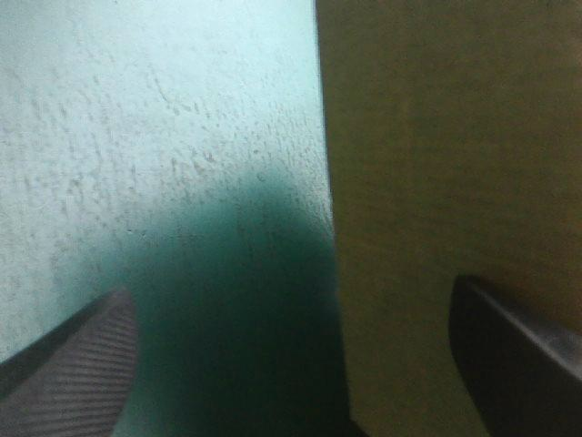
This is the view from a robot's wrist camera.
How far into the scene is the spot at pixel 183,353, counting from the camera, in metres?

0.296

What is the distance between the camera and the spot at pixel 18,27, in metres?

0.306

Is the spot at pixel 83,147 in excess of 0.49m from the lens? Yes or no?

no

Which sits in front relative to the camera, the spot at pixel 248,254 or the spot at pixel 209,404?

spot at pixel 209,404

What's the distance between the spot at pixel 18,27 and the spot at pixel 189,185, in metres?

0.154

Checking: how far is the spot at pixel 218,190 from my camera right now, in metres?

0.356

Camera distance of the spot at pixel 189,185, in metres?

0.342

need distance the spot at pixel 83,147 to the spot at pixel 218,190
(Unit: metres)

0.102

